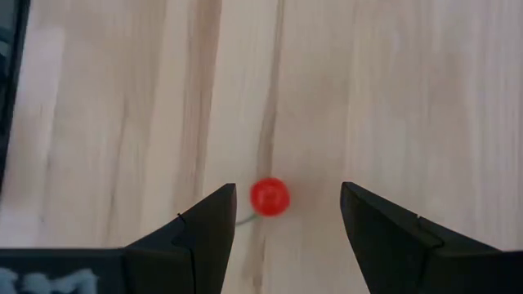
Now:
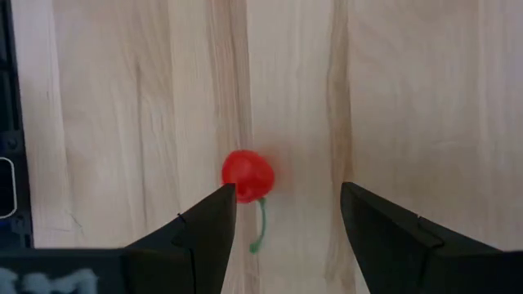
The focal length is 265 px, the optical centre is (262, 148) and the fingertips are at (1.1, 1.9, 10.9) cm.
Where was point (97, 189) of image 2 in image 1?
[70, 192]
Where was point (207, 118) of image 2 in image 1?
[174, 151]
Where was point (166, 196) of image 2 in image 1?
[130, 204]
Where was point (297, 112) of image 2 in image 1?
[238, 155]
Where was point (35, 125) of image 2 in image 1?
[23, 132]
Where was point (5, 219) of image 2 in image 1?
out of view
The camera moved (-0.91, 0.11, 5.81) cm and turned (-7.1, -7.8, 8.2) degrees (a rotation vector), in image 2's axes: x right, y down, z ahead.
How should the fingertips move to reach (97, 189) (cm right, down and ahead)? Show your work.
In image 1: (70, 192)
Lens distortion: small
Corrected for the turn = (70, 192) rotated by (7.1, 7.8, -8.2) degrees = (128, 178)
Shift in x = 128 − 97 = 31 px
Pixels from centre = 128 − 262 = -134 px
Depth = (focal length × move right − pixels from centre × move ahead) / shift = (265 × (-0.91) − (-134) × 5.81) / 31 = (-241.15 − (-778.54)) / 31 = 537.39 / 31 = 17.3 cm
Right of the camera = (x − centre x) × depth / focal length = (97 − 262) × 17.3 / 265 = -10.8 cm
Down from the camera = (y − centre y) × depth / focal length = (189 − 148) × 17.3 / 265 = 2.7 cm
From the fingertips = (right, down, depth) − fingertips = (-10.8, 2.7, 17.3) − (1.1, 1.9, 10.9) = (-11.9, 0.8, 6.4) cm
Between the fingers? no
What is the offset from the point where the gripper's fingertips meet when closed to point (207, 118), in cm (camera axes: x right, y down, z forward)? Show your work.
In image 1: (174, 151)
Lens distortion: small
Corrected for the turn = (174, 151) rotated by (7.1, 7.8, -8.2) degrees = (211, 128)
Shift in y = 128 − 118 = 10 px
Pixels from centre = 128 − 148 = -20 px
Depth = (focal length × move down − pixels from centre × move ahead) / shift = (265 × 0.11 − (-20) × 5.81) / 10 = (29.15 − (-116.2)) / 10 = 145.35 / 10 = 14.5 cm
Right of the camera = (x − centre x) × depth / focal length = (207 − 262) × 14.5 / 265 = -3.0 cm
Down from the camera = (y − centre y) × depth / focal length = (118 − 148) × 14.5 / 265 = -1.6 cm
From the fingertips = (right, down, depth) − fingertips = (-3.0, -1.6, 14.5) − (1.1, 1.9, 10.9) = (-4.1, -3.5, 3.6) cm
Between the fingers? no
